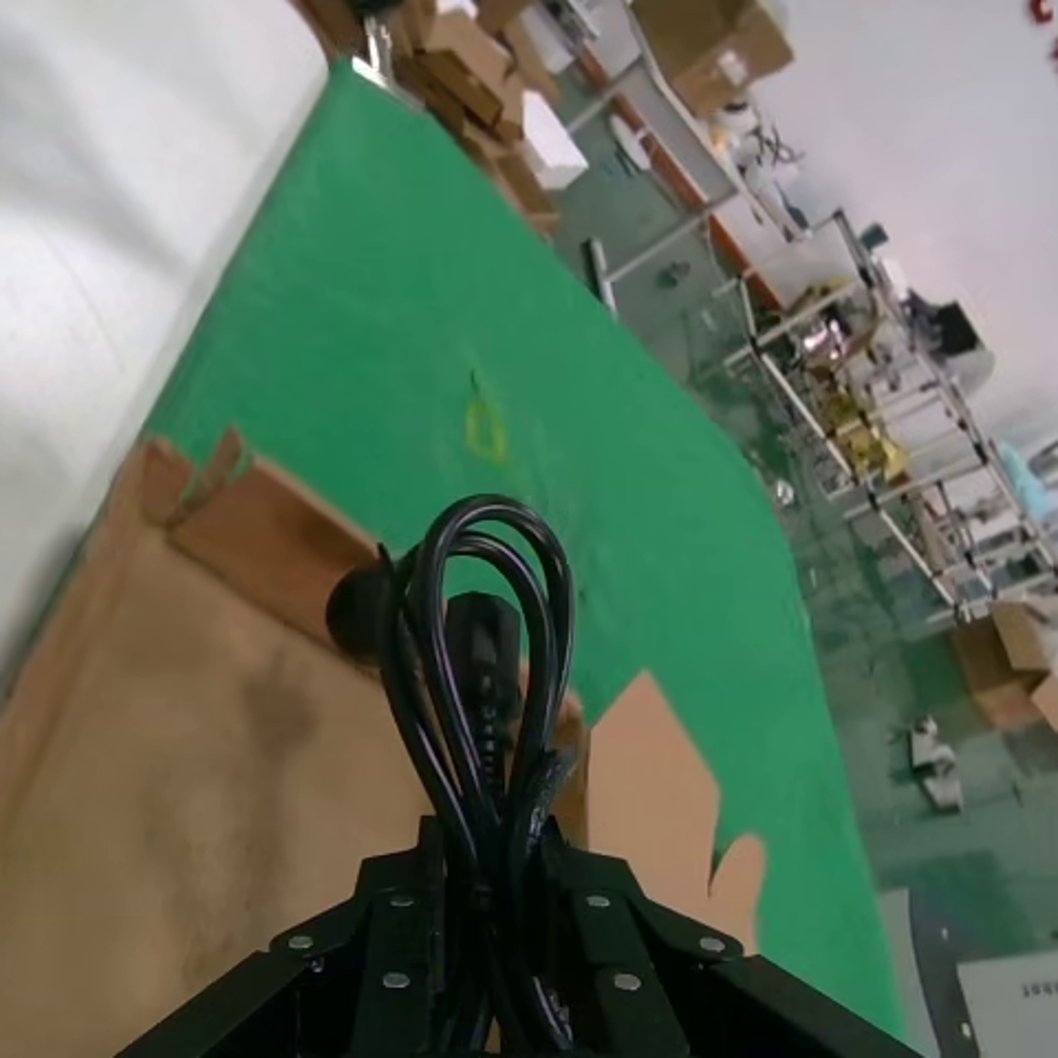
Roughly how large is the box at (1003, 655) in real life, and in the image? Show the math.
Actual span: about 59.3 cm
Edge pixels: (986, 619), (1035, 722)
Apparent span = sqrt((1035 - 986)^2 + (722 - 619)^2) = 114 px
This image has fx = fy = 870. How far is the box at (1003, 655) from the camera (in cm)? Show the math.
Distance from the camera = focal length * actual span / apparent span = 870 * 59.3 / 114 = 452.6 cm
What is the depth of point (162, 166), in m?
0.41
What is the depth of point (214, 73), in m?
0.48
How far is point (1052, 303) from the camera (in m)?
4.77
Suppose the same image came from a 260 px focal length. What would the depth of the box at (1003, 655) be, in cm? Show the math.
Distance from the camera = focal length * actual span / apparent span = 260 * 59.3 / 114 = 135.2 cm
